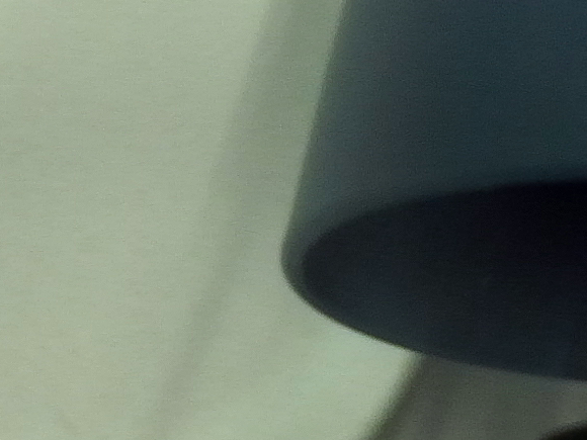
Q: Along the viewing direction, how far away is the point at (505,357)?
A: 16.4 cm.
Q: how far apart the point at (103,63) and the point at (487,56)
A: I'd say 11.0 cm.
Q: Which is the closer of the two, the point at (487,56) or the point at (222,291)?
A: That's the point at (487,56).
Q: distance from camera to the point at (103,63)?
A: Around 19.2 cm.
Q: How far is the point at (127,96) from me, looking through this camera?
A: Looks like 19.5 cm.
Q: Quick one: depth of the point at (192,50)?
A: The depth is 20.4 cm.
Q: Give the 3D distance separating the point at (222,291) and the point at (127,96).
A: About 4.1 cm apart.
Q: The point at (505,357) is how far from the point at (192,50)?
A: Somewhere around 8.3 cm.
